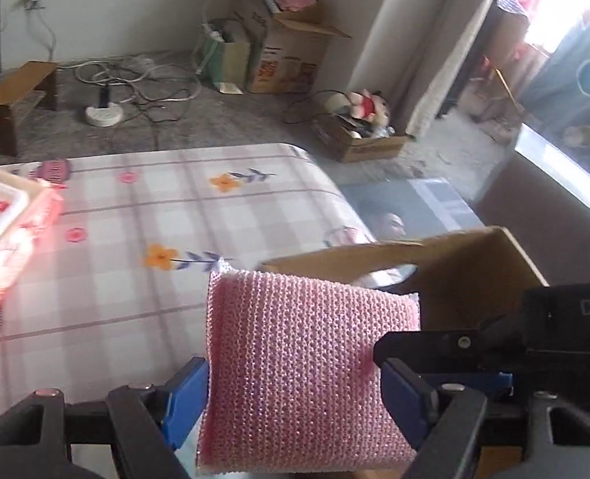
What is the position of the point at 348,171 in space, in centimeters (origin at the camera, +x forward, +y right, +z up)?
(146.6, 18.6, 23.7)

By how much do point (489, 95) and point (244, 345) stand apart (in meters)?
2.59

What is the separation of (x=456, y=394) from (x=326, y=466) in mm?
79

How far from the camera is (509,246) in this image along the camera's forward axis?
40.8 centimetres

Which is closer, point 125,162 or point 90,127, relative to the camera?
point 125,162

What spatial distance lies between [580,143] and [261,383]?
2.41 metres

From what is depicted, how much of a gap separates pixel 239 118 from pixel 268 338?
143.7 cm

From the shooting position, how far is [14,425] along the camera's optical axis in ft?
0.23

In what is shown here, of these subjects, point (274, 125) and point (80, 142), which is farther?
point (274, 125)

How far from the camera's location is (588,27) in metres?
1.67

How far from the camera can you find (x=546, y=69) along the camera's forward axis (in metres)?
1.98

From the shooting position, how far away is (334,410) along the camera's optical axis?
0.499 feet

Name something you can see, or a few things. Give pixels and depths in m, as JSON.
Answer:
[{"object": "open cardboard box", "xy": [464, 260], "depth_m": 0.438}, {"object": "pink knitted sponge", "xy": [298, 369], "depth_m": 0.153}, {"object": "checked floral mat", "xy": [110, 289], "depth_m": 0.366}, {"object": "small wooden stool", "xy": [19, 101], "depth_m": 1.006}, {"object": "power strip", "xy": [104, 113], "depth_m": 1.273}]

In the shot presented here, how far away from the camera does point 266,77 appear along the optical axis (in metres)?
1.62

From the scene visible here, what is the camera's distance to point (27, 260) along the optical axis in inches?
13.98

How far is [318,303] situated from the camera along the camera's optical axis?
0.16 metres

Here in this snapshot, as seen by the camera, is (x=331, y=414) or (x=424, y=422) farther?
(x=331, y=414)

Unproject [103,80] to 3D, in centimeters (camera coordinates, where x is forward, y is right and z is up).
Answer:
(142.7, -72.6, 61.6)
